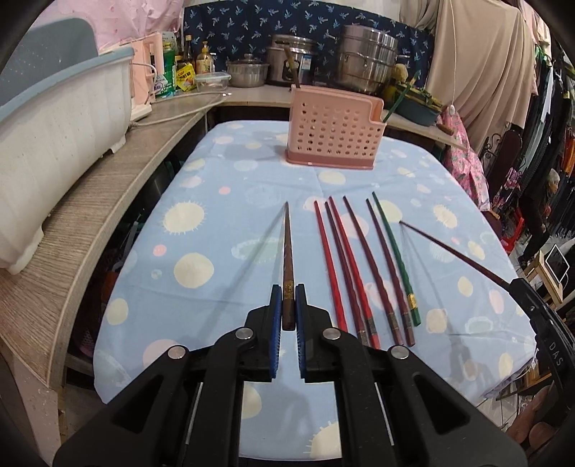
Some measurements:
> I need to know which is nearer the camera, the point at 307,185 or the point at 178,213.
point at 178,213
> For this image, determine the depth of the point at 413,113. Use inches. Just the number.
29
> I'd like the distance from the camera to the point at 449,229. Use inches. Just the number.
13
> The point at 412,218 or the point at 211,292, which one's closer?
point at 211,292
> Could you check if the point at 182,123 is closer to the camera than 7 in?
No.
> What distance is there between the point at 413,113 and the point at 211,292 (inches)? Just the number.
39
